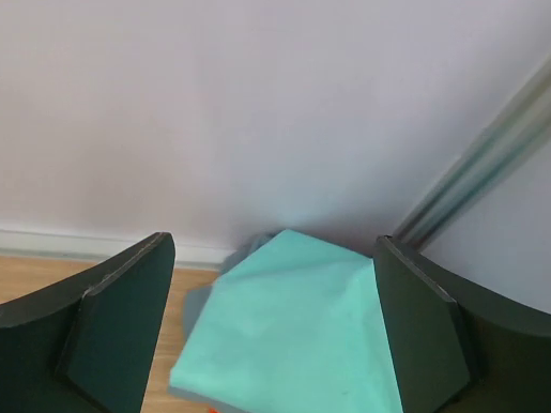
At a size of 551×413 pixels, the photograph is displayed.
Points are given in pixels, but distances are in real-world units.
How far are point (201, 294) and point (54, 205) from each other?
0.195 metres

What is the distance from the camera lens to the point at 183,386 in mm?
383

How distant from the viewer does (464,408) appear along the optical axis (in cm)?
8.0

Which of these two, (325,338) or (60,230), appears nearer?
(325,338)

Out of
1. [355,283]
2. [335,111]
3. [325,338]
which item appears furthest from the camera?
[355,283]

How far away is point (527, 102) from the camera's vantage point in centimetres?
30.0

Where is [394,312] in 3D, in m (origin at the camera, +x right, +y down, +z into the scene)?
(0.036, 0.032, 0.128)

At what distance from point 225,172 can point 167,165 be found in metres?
0.056

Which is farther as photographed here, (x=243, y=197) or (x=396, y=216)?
(x=396, y=216)

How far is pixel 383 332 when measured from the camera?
0.402m

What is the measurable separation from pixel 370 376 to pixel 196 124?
272 millimetres

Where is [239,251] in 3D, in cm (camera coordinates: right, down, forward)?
(-4.8, 5.9, 55.2)

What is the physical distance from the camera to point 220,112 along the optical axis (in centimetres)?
33.9

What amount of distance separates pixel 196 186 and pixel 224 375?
18.5 centimetres

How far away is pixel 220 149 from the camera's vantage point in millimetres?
380

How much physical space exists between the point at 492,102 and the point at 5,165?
1.440ft

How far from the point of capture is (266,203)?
467 millimetres

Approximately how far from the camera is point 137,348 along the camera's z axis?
0.381ft

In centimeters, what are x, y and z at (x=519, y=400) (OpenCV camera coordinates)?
(3.6, 2.9, 6.2)

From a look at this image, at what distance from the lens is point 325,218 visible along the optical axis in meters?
0.498

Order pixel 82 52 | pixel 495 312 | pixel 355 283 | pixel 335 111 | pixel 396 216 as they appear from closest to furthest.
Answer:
pixel 495 312, pixel 82 52, pixel 335 111, pixel 355 283, pixel 396 216

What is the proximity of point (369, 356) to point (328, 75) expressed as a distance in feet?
0.834
